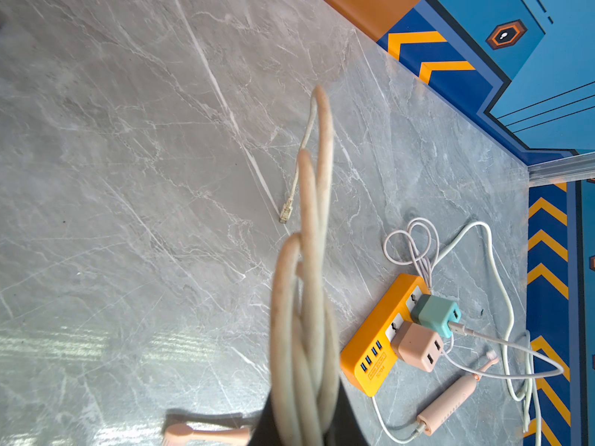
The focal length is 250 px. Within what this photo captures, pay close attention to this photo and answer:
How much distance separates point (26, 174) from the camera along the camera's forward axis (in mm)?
196

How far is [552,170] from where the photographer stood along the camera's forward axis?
0.60 meters

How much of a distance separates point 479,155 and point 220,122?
519 mm

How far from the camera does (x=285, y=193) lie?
29.3cm

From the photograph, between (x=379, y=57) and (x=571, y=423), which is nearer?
(x=379, y=57)

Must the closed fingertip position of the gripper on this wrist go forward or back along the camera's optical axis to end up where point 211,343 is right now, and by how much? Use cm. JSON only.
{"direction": "forward", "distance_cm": 15.2}

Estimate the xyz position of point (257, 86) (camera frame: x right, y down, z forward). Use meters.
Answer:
(-0.045, -0.146, 0.285)

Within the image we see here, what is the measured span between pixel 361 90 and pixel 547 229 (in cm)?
62.9

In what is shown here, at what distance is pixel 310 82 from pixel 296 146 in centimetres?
8.7

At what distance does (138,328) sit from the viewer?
0.22 m

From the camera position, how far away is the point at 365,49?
1.212 feet

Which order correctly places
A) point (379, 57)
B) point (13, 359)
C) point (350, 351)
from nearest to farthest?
point (13, 359) < point (350, 351) < point (379, 57)

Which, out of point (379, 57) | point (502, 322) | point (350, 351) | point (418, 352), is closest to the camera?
point (418, 352)

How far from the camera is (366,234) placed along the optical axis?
0.35 meters

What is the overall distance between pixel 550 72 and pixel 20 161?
2.248 ft

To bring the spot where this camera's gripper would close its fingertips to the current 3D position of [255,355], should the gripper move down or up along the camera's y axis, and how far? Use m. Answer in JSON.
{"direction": "down", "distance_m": 0.081}

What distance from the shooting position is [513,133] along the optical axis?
54.3 cm

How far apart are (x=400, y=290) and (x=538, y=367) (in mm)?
533

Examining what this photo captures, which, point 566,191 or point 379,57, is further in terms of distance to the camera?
point 566,191

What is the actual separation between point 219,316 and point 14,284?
14.9 cm

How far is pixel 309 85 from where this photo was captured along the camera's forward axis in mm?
319

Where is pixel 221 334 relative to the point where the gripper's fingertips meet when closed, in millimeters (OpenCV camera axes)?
(-79, 54, 157)

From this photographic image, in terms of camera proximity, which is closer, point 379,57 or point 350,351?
point 350,351

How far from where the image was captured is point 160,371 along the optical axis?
22.8 centimetres

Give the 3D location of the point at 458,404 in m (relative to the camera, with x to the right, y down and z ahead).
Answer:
(0.252, 0.265, 0.383)

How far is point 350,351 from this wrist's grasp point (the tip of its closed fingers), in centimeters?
24.3

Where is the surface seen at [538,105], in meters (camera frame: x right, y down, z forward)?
(0.467, -0.212, 0.459)
